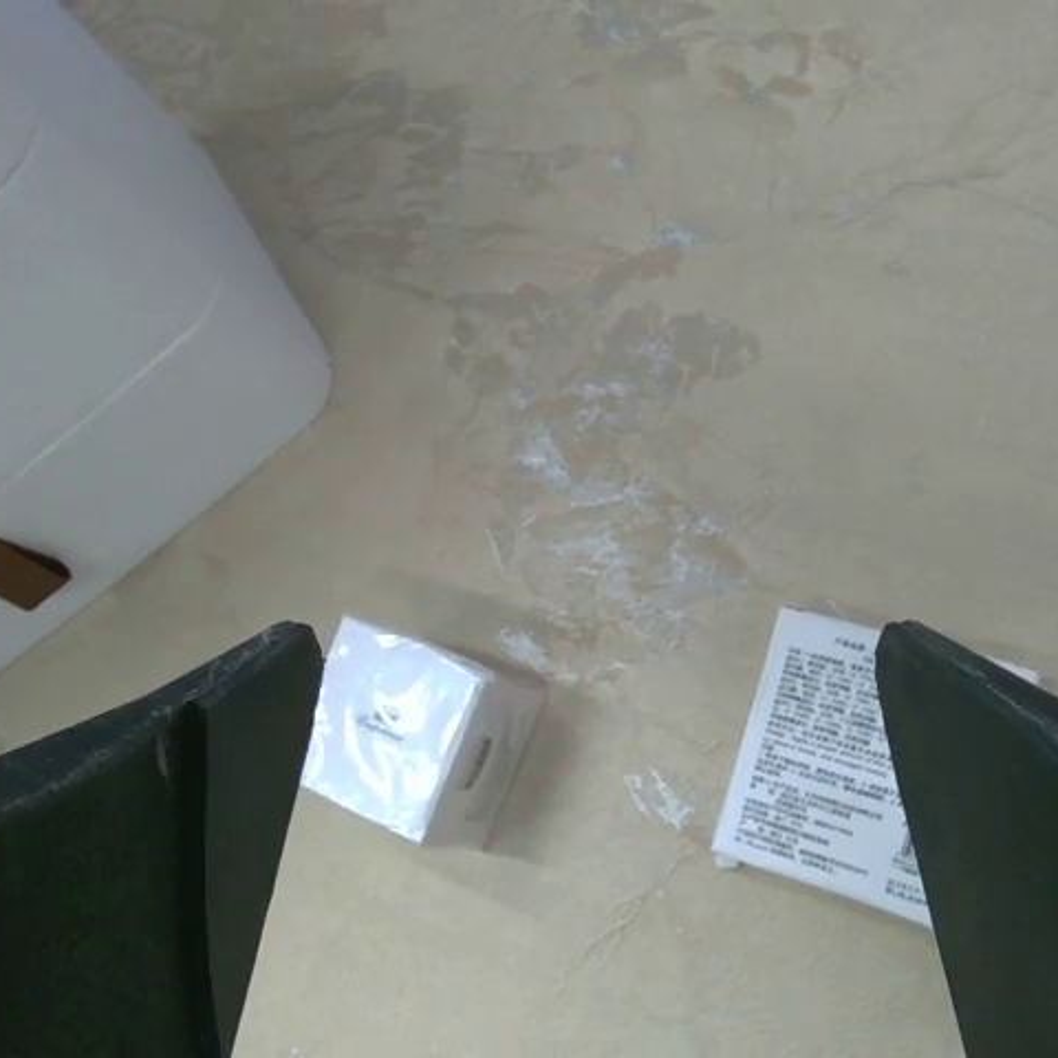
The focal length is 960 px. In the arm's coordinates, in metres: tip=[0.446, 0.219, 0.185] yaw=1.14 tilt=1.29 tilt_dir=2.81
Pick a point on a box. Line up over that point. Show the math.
Box: at (413, 730)
Where the gripper would land: (757, 778)
Error right in the image ≈ -0.097 m
Error up in the image ≈ 0.013 m
Image right, in the arm's axes = (cos(yaw), sin(yaw)) = (cos(1.14), sin(1.14)) = (0.418, 0.909)
Image up, in the arm's axes = (-sin(yaw), cos(yaw)) = (-0.909, 0.418)
Move = error right * image right + error up * image up = -0.097 * (0.418, 0.909) + 0.013 * (-0.909, 0.418) = (-0.052, -0.083) m
New position = tip + move = (0.446, 0.219) + (-0.052, -0.083) = (0.394, 0.136) m
Distance to move = sqrt((-0.052)^2 + (-0.083)^2) = 0.098 m
Lined up before moving (within 0.02 m)? 0.098 >= 0.02, so no
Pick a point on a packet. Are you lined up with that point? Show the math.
Packet: at (816, 763)
Where the gripper would land: (757, 778)
Error right in the image ≈ 0.017 m
Error up in the image ≈ 0.003 m
Image right, in the arm's axes = (cos(yaw), sin(yaw)) = (cos(1.14), sin(1.14)) = (0.418, 0.909)
Image up, in the arm's axes = (-sin(yaw), cos(yaw)) = (-0.909, 0.418)
Move = error right * image right + error up * image up = 0.017 * (0.418, 0.909) + 0.003 * (-0.909, 0.418) = (0.004, 0.017) m
New position = tip + move = (0.446, 0.219) + (0.004, 0.017) = (0.450, 0.236) m
Distance to move = sqrt(0.004^2 + 0.017^2) = 0.017 m
Lined up (within 0.02 m)? 0.017 < 0.02, so yes
